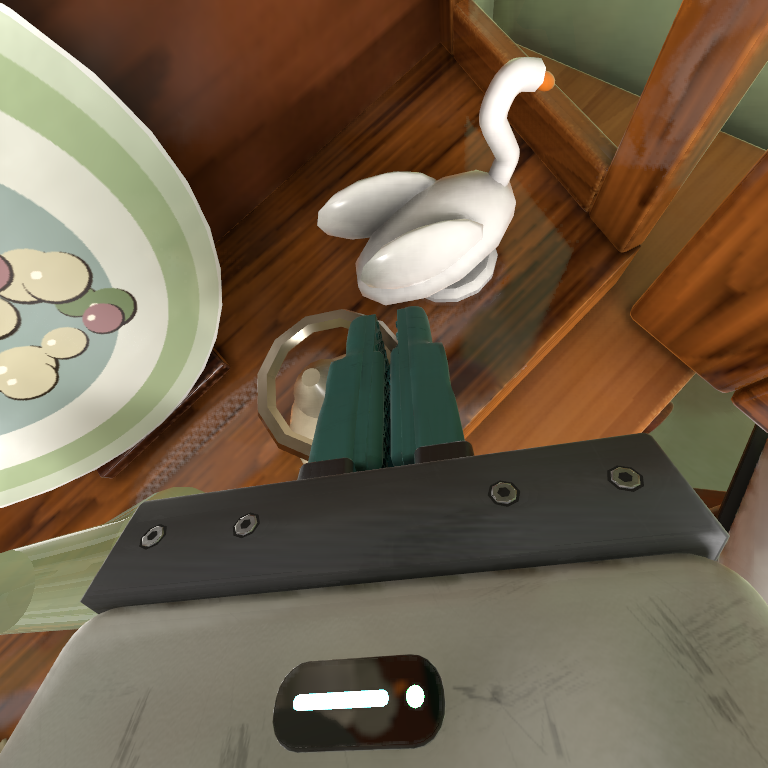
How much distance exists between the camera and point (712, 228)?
0.165 metres

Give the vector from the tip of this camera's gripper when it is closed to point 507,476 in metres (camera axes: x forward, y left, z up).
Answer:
(-0.091, -0.016, -0.032)

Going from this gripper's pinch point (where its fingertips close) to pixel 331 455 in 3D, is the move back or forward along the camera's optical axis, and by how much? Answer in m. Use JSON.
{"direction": "back", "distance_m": 0.065}

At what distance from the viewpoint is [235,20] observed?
20.3cm

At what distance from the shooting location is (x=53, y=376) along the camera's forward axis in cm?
17.5

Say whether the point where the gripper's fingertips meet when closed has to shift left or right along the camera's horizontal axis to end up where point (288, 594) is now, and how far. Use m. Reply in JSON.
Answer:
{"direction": "left", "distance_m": 0.018}

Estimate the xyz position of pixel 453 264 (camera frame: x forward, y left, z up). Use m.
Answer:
(0.199, -0.036, 0.062)

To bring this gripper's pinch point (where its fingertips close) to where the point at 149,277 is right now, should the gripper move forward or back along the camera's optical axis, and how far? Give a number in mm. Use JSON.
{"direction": "forward", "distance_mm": 24}

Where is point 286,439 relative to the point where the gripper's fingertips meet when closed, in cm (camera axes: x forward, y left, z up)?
(0.0, 4.3, -3.9)

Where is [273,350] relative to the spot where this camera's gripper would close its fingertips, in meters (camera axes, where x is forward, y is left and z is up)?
(0.013, 0.052, -0.002)

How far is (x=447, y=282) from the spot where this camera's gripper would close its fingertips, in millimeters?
75

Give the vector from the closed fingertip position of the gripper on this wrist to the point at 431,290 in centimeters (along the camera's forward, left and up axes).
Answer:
(5.6, -2.2, 3.4)

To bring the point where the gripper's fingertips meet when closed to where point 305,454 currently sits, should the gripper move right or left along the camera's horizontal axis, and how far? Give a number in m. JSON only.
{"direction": "left", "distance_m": 0.034}

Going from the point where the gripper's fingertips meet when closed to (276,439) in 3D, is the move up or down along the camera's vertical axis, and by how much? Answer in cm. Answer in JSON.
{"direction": "down", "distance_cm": 3.9}

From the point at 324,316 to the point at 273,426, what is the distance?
52mm

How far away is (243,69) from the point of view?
0.725 feet

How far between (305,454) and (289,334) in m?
0.053

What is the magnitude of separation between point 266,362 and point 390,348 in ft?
0.178

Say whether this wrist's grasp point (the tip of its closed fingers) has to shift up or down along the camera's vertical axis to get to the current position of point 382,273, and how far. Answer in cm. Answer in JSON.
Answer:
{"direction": "up", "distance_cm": 3.3}

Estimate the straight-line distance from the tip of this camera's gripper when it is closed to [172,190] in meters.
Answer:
0.114
